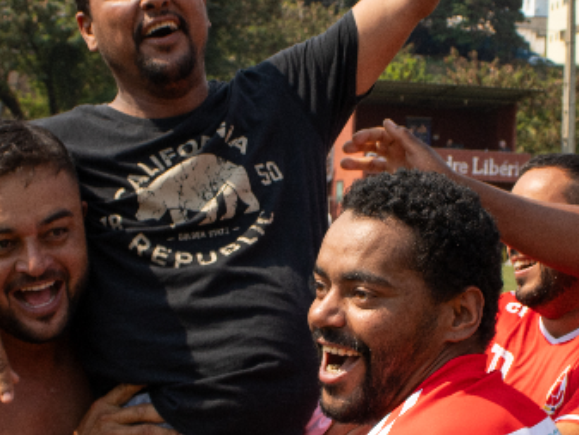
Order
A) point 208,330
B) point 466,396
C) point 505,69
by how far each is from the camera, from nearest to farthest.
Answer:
point 466,396, point 208,330, point 505,69

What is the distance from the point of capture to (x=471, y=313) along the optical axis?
2.18m

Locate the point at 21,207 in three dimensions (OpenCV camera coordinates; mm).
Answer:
(-660, -26, 2639)

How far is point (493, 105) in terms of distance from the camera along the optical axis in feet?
142

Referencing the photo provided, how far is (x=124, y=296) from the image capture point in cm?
272

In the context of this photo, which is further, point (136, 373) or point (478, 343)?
point (136, 373)

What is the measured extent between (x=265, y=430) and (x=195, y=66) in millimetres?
1001

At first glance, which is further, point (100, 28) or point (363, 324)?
point (100, 28)

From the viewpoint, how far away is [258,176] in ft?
9.30

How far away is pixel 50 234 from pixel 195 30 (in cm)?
70

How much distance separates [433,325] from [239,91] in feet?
3.64

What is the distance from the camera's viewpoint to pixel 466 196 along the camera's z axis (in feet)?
7.25

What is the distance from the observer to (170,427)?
2.60 meters

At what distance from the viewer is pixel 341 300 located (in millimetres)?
2154

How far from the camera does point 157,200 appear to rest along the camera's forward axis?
278 cm

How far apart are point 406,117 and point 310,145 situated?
41.2 metres

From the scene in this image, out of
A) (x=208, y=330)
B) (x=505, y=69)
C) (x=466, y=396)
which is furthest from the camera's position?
(x=505, y=69)

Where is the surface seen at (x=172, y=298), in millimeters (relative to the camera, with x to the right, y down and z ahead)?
(-291, 201, 2672)

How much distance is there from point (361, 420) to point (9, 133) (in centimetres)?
119

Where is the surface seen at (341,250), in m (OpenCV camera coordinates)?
(0.11, 0.07, 2.17)

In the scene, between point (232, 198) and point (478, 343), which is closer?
point (478, 343)

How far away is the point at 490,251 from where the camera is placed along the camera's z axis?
222 centimetres

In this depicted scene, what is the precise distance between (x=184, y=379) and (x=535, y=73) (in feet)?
220
